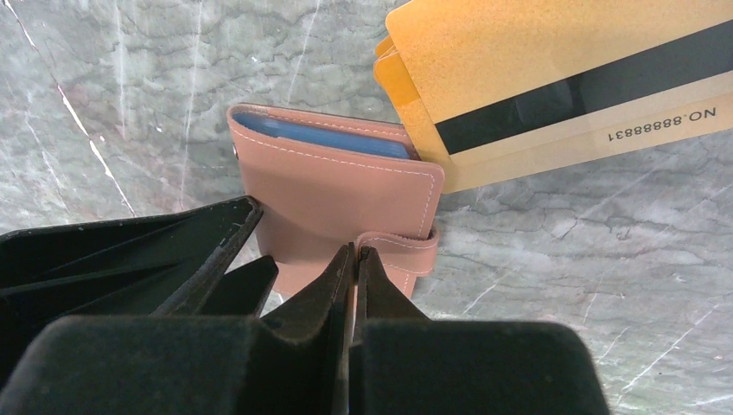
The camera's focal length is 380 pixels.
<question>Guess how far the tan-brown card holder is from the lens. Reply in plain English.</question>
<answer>The camera sees the tan-brown card holder at a depth of 145 mm.</answer>
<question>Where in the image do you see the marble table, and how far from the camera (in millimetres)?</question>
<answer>(x=130, y=104), 153 mm</answer>
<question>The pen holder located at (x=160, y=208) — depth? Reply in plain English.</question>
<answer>This photo doesn't show any pen holder.</answer>
